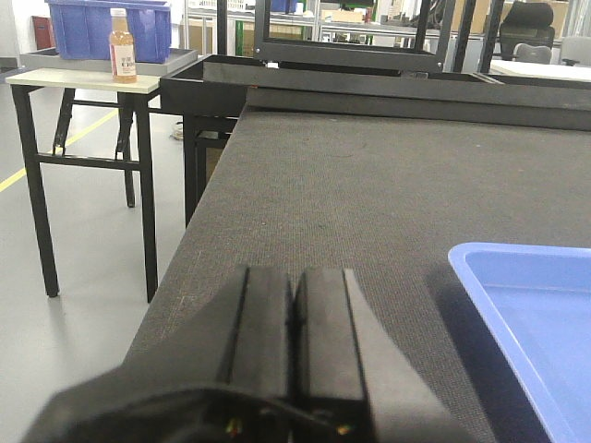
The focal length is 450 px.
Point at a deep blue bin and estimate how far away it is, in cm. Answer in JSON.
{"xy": [102, 28], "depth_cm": 127.3}
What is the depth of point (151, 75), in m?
1.319
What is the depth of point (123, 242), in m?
2.126
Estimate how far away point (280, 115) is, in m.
0.914
